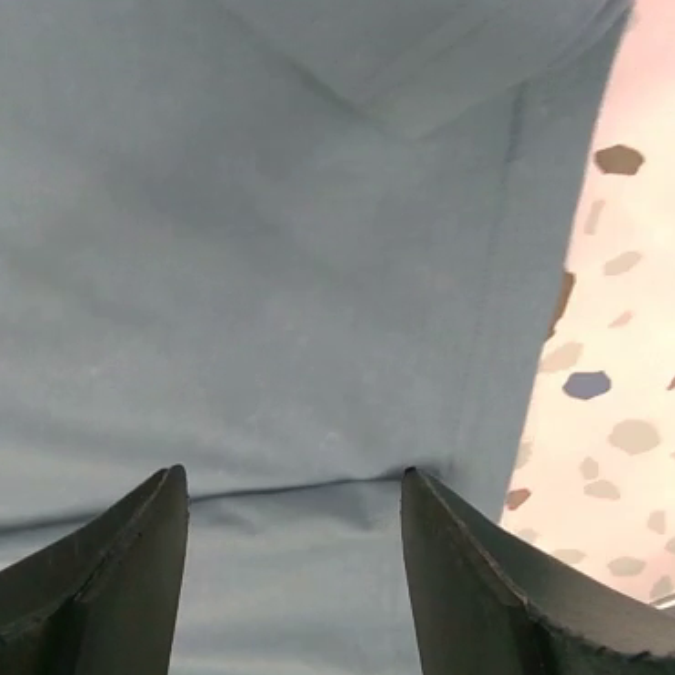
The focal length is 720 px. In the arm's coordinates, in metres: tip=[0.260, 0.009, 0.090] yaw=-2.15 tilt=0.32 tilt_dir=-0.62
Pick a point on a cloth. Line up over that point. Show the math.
Cloth: at (68, 223)
Where the gripper would land: (292, 310)
Gap right in the image: about -0.064 m
Gap up in the image: about 0.029 m
Image right, in the arm's axes = (cos(yaw), sin(yaw)) = (cos(-2.15), sin(-2.15)) = (-0.547, -0.837)
Image up, in the arm's axes = (-sin(yaw), cos(yaw)) = (0.837, -0.547)
Move = gap right * image right + gap up * image up = -0.064 * (-0.547, -0.837) + 0.029 * (0.837, -0.547) = (0.059, 0.038) m
Goal = tip + move = (0.260, 0.009) + (0.059, 0.038) = (0.319, 0.047) m
Length of the move = sqrt(0.059^2 + 0.038^2) = 0.070 m
Lined up already (within 0.02 m)? 0.070 >= 0.02, so no
